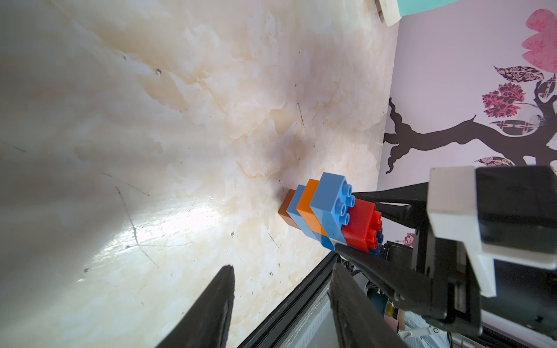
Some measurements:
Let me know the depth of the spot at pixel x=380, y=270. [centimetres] 15.8 centimetres
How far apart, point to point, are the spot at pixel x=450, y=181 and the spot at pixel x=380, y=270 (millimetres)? 89 millimetres
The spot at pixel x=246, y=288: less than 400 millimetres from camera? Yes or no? yes
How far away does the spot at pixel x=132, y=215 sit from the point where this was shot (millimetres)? 105 millimetres
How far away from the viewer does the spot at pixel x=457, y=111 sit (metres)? 0.570 metres
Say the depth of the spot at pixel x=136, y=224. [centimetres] 10.8 centimetres
